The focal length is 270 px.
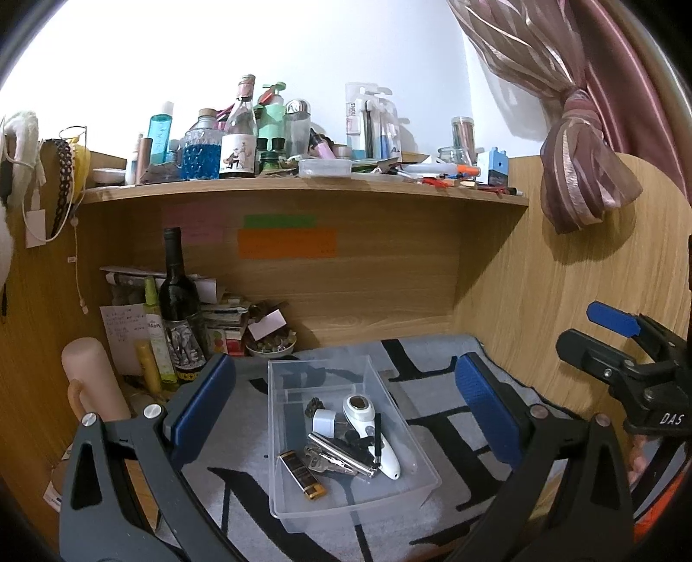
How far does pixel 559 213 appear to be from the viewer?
25.9 centimetres

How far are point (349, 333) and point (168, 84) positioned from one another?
2.460ft

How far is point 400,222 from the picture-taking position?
0.577 metres

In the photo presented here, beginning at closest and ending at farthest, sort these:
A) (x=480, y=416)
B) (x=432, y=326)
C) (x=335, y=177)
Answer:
1. (x=480, y=416)
2. (x=335, y=177)
3. (x=432, y=326)

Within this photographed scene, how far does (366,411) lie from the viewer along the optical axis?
1.119ft

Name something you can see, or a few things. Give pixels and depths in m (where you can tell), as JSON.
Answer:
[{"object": "tied curtain", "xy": [580, 172]}, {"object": "clear plastic bin", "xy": [355, 514]}, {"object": "black pen", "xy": [377, 437], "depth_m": 0.305}, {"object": "pale pink cylinder", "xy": [88, 376]}, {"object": "small bowl", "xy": [270, 348], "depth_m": 0.483}, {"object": "metal clip", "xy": [341, 453], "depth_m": 0.284}]

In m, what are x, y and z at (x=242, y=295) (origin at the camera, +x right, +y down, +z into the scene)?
(-0.218, 0.035, 0.541)

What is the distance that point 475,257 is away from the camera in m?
0.567

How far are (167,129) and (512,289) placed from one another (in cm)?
70.5

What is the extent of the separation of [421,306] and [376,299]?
0.126m

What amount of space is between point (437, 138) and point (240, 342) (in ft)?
2.089

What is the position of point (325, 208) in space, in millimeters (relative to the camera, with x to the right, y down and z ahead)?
(-39, -146, 533)

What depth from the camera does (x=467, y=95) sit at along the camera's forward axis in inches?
21.22

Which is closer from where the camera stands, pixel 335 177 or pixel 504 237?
pixel 335 177

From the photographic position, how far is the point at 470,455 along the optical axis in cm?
28.1

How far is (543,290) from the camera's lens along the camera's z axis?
1.227 ft

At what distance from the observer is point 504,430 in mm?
64

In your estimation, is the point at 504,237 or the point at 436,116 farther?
the point at 436,116
